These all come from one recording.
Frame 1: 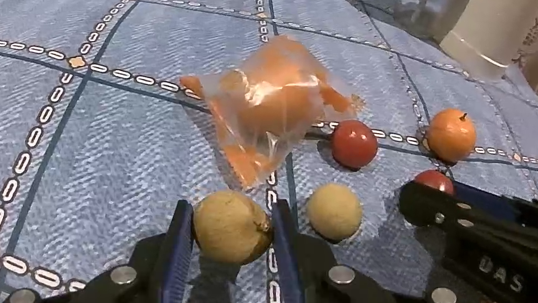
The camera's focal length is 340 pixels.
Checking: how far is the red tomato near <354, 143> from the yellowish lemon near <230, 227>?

roughly 0.108m

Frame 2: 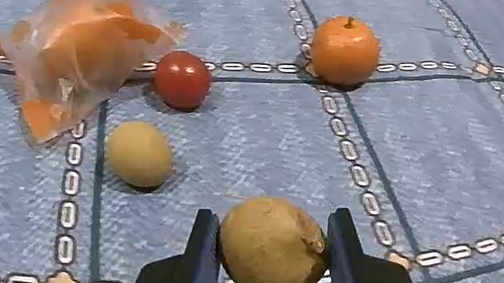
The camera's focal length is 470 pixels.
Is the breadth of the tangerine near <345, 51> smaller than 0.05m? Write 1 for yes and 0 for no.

1

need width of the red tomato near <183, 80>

0.028m

